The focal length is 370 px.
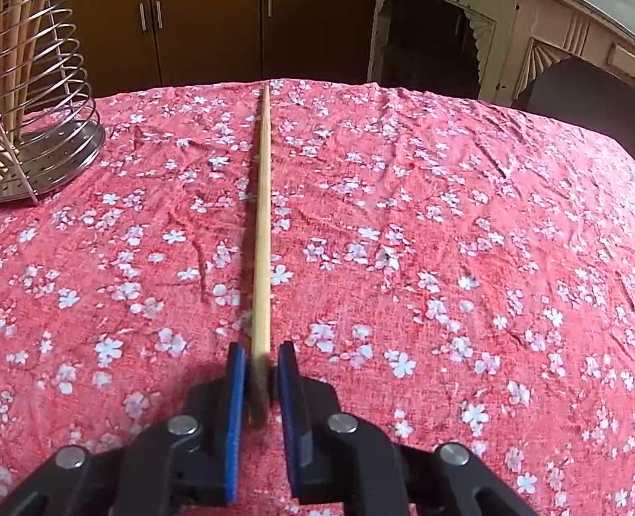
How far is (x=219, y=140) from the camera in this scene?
0.220 m

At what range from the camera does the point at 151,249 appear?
155mm

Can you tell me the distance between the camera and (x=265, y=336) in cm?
12.8

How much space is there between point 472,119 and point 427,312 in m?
0.233

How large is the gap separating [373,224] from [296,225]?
0.039m

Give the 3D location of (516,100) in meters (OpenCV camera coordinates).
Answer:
(0.393, -0.298, 0.578)

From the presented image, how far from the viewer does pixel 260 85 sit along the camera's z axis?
28.6 cm

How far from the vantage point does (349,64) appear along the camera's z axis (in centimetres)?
124.7

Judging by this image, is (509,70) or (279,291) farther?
(509,70)

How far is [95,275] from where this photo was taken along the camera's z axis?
0.141 metres

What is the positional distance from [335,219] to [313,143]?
2.83 inches

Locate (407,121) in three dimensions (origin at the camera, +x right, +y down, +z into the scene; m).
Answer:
(0.074, -0.108, 0.271)

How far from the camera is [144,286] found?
0.141 m

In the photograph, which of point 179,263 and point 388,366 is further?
point 179,263

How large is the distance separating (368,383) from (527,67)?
2.210 ft

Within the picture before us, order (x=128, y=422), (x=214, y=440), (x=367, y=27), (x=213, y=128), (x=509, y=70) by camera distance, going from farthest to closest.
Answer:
(x=367, y=27)
(x=509, y=70)
(x=213, y=128)
(x=128, y=422)
(x=214, y=440)

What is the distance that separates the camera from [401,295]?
154 millimetres

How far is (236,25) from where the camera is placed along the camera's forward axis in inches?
41.29

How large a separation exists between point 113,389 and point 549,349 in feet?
0.613

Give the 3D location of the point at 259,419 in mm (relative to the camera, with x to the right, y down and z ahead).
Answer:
(-18, 53, 111)

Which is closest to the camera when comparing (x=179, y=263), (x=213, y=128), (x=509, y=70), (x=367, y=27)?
(x=179, y=263)

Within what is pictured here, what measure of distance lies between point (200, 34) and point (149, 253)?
1.219 metres

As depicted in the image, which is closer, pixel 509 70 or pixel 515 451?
pixel 515 451
